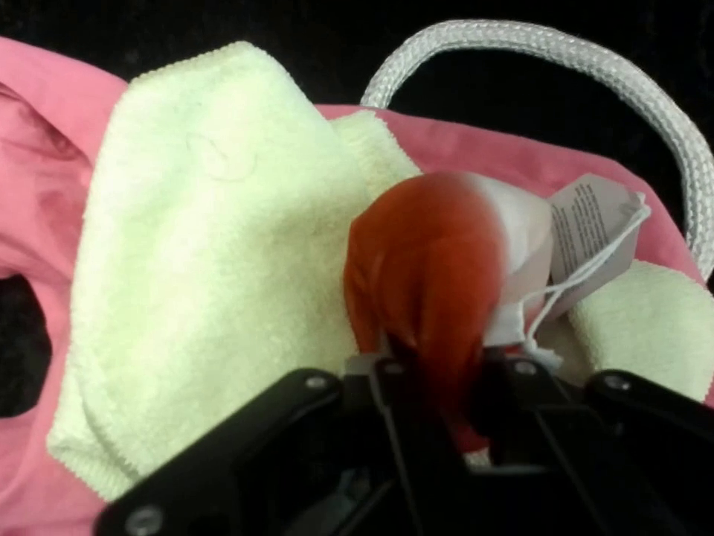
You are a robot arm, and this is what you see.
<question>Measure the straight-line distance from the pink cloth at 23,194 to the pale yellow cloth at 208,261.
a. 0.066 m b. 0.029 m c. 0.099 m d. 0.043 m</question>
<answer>c.</answer>
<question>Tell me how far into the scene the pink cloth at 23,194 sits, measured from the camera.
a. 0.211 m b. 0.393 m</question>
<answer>a.</answer>
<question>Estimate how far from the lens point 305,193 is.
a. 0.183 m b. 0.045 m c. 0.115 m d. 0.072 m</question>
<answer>a.</answer>
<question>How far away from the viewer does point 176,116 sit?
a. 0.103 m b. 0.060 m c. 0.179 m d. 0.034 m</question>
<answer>c.</answer>
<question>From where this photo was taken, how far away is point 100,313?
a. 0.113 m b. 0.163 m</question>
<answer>b.</answer>
